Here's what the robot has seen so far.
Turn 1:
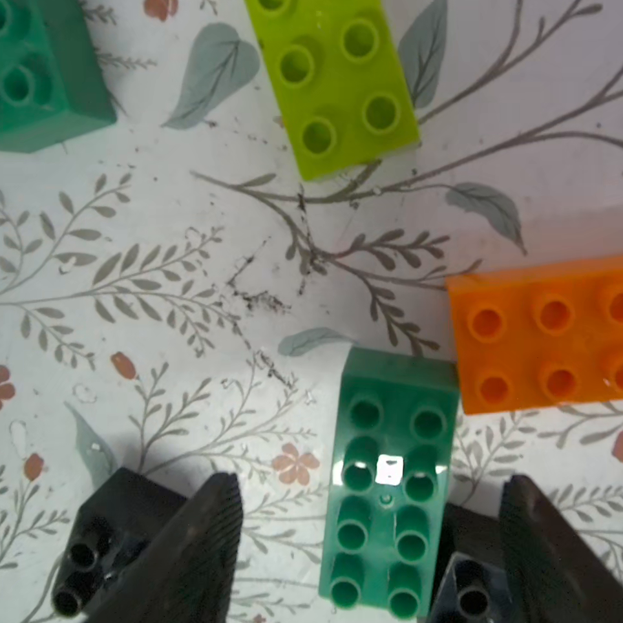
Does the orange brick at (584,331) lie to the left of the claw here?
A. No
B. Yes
A.
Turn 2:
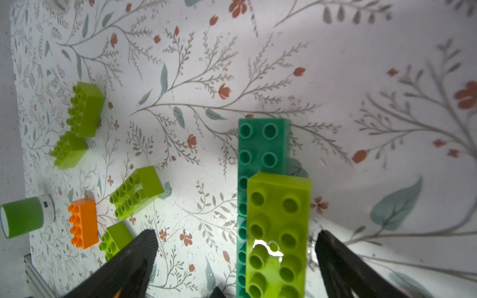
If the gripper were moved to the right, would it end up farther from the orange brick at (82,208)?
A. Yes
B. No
A.
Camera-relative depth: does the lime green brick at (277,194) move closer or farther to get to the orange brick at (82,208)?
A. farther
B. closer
A.
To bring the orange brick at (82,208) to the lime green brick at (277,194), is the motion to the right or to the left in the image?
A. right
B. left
A.
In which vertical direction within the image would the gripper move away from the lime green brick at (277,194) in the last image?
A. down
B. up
A.
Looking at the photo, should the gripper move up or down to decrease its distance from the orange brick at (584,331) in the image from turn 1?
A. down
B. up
B.
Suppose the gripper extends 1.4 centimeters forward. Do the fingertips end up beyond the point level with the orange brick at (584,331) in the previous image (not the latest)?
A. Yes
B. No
B.
